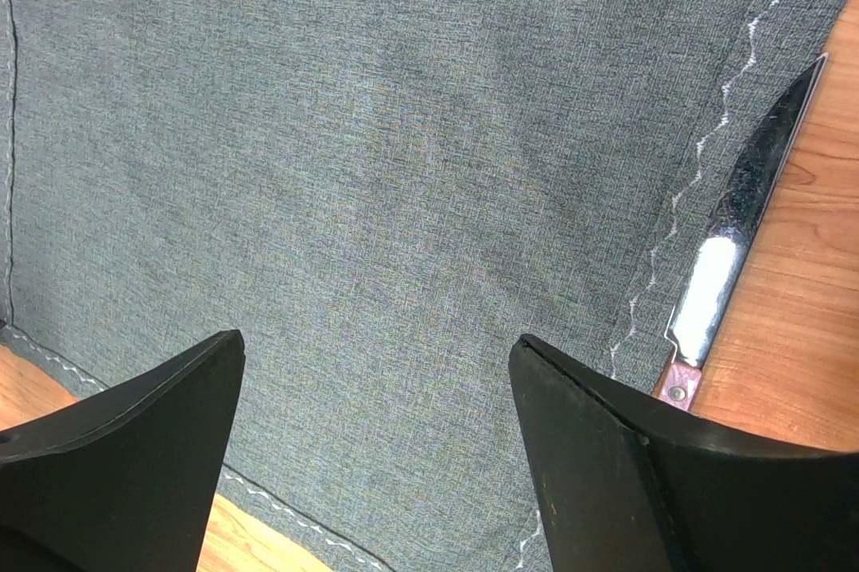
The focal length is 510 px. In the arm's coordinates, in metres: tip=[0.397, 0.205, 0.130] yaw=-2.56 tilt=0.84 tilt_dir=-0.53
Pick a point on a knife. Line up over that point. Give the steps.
Knife: at (734, 219)
Going straight down, the gripper lands at: (479, 288)
Error right in the picture ≈ 0.100 m
Error up in the picture ≈ 0.034 m
Picture right, in the arm's axes = (cos(yaw), sin(yaw)) = (cos(-2.56), sin(-2.56)) = (-0.836, -0.549)
Picture up, in the arm's axes = (-sin(yaw), cos(yaw)) = (0.549, -0.836)
Move = error right × picture right + error up × picture up = 0.100 × (-0.836, -0.549) + 0.034 × (0.549, -0.836) = (-0.065, -0.083) m
Goal = tip + move = (0.397, 0.205) + (-0.065, -0.083) = (0.332, 0.122) m
Length of the move = √((-0.065)² + (-0.083)²) = 0.105 m
Already lined up (within 0.02 m)? 0.105 ≥ 0.02, so no
